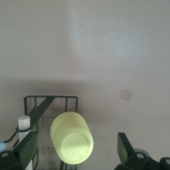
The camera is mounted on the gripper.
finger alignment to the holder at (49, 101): Left: 7.2 cm, up: 0.9 cm
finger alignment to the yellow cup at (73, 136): Left: 1.0 cm, down: 2.0 cm
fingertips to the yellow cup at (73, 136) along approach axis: 3.6 cm
